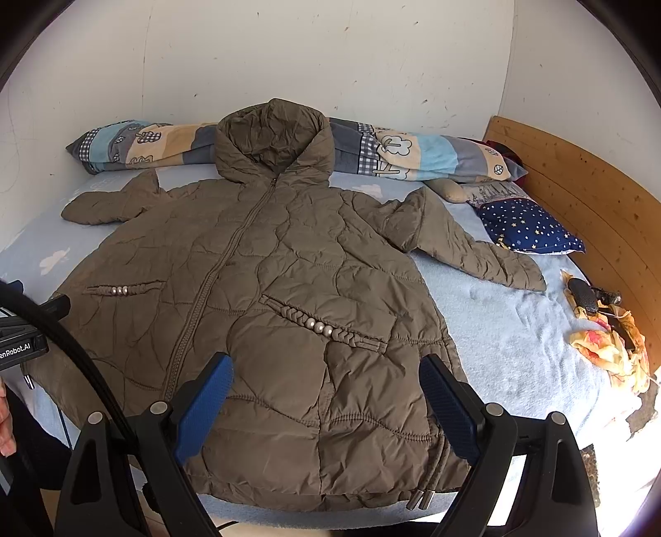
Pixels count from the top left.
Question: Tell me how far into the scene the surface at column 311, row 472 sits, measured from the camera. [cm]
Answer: 14.1 centimeters.

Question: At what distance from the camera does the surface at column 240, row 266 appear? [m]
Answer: 0.283 meters.

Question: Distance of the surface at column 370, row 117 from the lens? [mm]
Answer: 1040 millimeters.

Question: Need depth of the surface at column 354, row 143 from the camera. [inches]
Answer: 28.4 inches.

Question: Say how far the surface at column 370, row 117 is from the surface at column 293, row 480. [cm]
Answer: 133.1 centimeters.

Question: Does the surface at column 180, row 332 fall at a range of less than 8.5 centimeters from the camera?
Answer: No.

